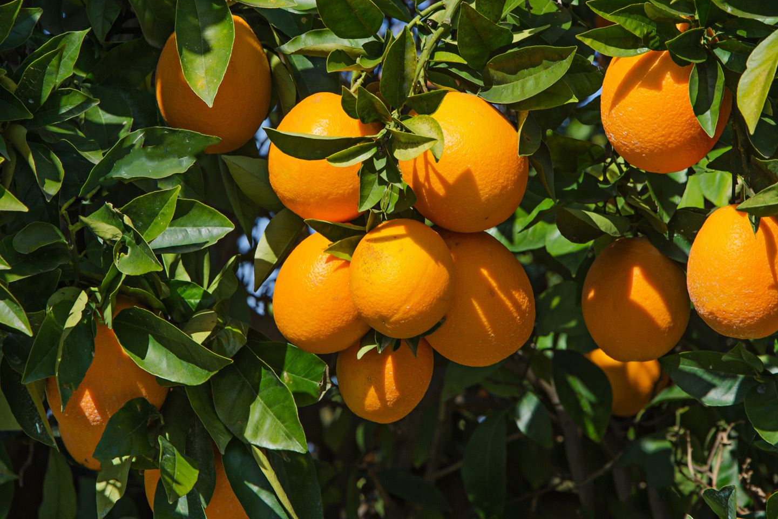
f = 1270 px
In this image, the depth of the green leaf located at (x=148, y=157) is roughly 81 centimetres.
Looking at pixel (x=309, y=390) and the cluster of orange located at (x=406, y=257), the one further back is pixel (x=309, y=390).
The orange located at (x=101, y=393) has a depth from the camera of 79 centimetres.
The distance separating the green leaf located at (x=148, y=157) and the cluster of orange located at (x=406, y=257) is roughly 21 centimetres.
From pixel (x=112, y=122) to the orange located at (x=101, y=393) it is 19 centimetres.
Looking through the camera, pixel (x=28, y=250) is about 76 centimetres away.
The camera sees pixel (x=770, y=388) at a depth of 87 centimetres.
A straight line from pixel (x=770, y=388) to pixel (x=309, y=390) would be 31 centimetres long.
